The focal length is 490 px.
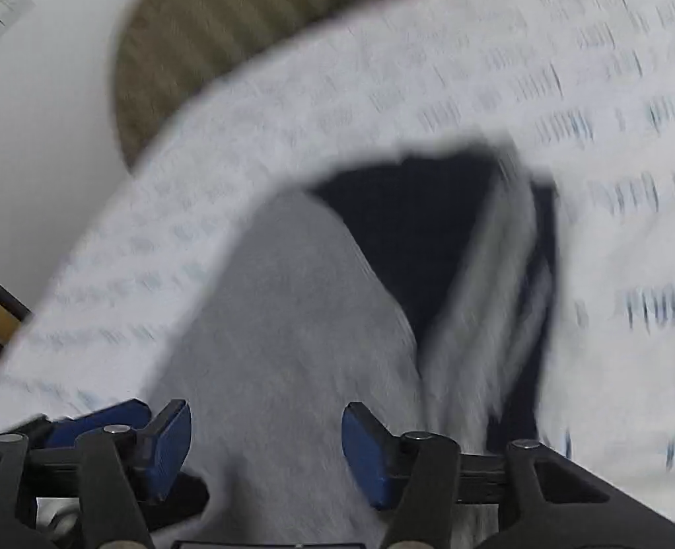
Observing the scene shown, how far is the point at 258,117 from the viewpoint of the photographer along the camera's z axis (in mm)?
606

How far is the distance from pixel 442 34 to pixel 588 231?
0.344 metres

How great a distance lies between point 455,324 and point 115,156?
3.248 ft

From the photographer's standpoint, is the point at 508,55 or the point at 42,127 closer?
the point at 508,55

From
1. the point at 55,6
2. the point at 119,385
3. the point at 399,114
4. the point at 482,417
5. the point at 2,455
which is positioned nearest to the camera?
the point at 2,455

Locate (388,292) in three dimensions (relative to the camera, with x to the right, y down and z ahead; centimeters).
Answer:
(2.4, 0.8, 22.6)

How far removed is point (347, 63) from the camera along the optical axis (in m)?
0.564

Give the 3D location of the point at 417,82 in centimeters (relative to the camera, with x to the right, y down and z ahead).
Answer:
(7.7, -17.7, 42.8)

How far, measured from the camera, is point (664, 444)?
0.137 meters

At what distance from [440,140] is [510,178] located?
10.8cm

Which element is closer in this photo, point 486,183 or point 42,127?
point 486,183

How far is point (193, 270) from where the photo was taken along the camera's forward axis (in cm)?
41.8

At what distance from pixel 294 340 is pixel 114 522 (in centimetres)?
18.2

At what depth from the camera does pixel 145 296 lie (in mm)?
437

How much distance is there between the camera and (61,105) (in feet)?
2.919

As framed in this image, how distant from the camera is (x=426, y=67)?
0.439 meters

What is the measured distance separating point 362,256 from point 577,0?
0.354 meters

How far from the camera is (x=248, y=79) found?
2.473 feet

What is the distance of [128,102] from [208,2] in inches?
10.77

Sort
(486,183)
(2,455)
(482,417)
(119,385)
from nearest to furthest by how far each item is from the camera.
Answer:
(2,455), (482,417), (486,183), (119,385)

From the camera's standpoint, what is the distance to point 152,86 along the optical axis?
0.925 meters

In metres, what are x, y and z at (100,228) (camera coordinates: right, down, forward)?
(-0.354, -0.073, 0.676)

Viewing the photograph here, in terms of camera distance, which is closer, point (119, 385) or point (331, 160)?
point (119, 385)
